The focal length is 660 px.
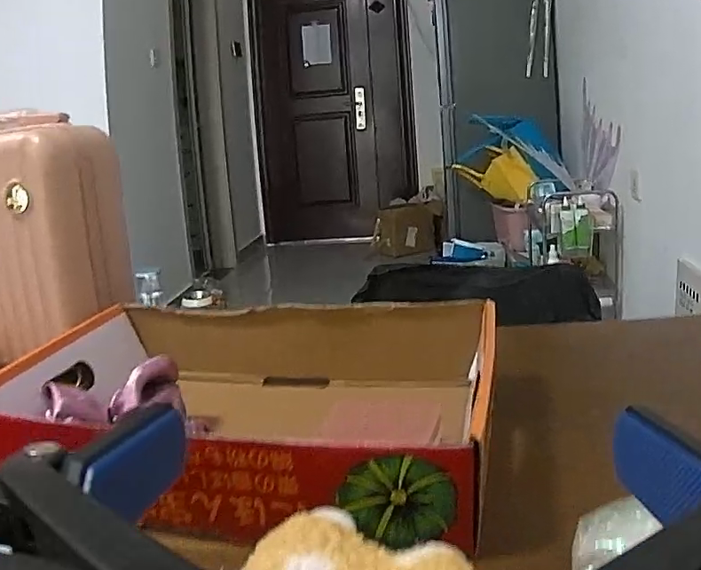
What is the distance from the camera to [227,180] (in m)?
4.157

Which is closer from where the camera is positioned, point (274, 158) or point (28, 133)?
point (28, 133)

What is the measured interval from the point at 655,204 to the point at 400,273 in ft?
2.532

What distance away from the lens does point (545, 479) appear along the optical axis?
376mm

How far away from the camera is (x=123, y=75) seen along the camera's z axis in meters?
2.843

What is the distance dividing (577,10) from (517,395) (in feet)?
7.418

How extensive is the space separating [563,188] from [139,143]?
1.980m

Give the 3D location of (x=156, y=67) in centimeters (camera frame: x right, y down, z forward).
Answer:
(-102.2, -111.1, 320.4)

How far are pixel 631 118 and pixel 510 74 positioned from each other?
48.63 inches

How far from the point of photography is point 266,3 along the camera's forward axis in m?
4.587

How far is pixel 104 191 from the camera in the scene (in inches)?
24.50

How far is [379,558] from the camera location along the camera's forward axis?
24.5 centimetres

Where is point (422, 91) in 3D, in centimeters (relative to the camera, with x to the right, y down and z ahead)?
(51.3, -139.9, 462.0)

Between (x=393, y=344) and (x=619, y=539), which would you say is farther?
(x=393, y=344)

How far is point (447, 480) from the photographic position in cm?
29.7

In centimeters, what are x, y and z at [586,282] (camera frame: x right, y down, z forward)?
(44.9, -0.2, 120.3)

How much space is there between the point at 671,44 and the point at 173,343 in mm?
1361

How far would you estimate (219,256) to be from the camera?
4.144 metres

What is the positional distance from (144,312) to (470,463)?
1.227ft

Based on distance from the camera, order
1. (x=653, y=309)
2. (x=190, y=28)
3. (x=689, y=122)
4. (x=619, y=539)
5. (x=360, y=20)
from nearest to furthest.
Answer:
1. (x=619, y=539)
2. (x=689, y=122)
3. (x=653, y=309)
4. (x=190, y=28)
5. (x=360, y=20)

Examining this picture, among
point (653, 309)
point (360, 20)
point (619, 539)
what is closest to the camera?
point (619, 539)

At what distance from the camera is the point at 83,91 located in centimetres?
268.5

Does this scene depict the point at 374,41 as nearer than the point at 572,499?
No
